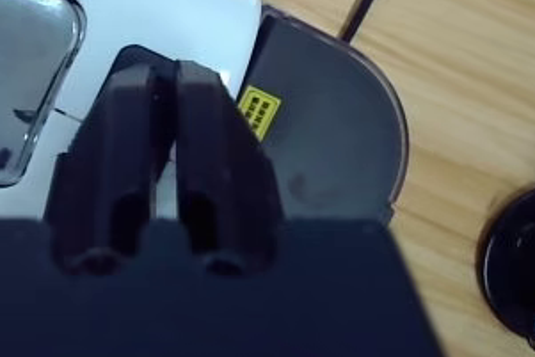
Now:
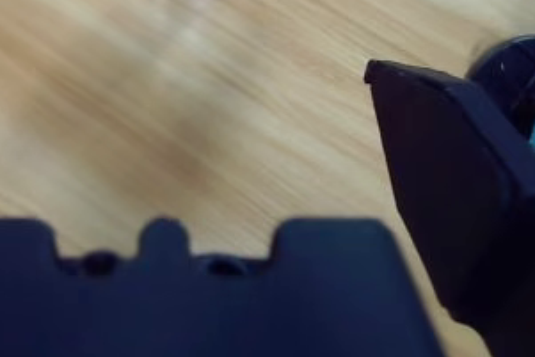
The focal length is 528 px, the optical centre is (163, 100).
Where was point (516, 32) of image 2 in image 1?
[534, 177]
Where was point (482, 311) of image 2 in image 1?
on the gripper
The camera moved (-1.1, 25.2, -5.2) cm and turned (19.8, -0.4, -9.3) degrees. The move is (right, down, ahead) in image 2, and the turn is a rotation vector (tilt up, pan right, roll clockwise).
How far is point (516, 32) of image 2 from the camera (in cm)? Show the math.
In image 1: (534, 177)
Lens distortion: small
Without the rotation = (534, 177) rotated by (-19.8, 0.4, 9.3) degrees = (558, 455)
Parallax in y = 455 - 32 = 423 px
Pixels from centre = 455 - 100 = 355 px
Depth = (focal length · move down - pixels from centre · move ahead) / parallax = (528 · 25.2 - 355 · (-5.2)) / 423 = (13305.6 - (-1846)) / 423 = 15151.6 / 423 = 35.8 cm
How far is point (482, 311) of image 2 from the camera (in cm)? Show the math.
In image 1: it moves with the camera, so can't triangulate
Depth by eye ≈ 8.3 cm
